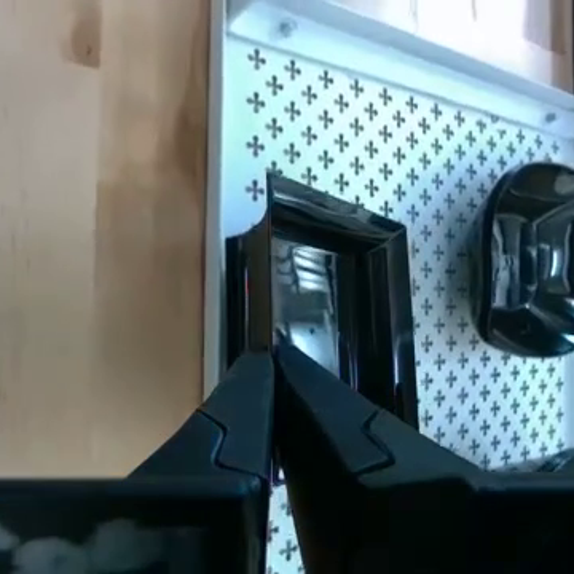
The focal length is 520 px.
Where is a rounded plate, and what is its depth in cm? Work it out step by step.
Location: (542, 259)
Edge pixels: (539, 163), (539, 356)
Span in the image = 356 - 163 = 193 px
Real span ~ 8.4 cm
Depth = focal length * real span / span in the image = 520 * 8.4 / 193 = 22.6 cm
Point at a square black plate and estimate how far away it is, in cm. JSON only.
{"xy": [324, 308], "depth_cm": 16.4}
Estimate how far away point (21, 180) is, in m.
0.148
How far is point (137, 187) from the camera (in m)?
0.165
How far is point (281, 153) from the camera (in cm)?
19.0
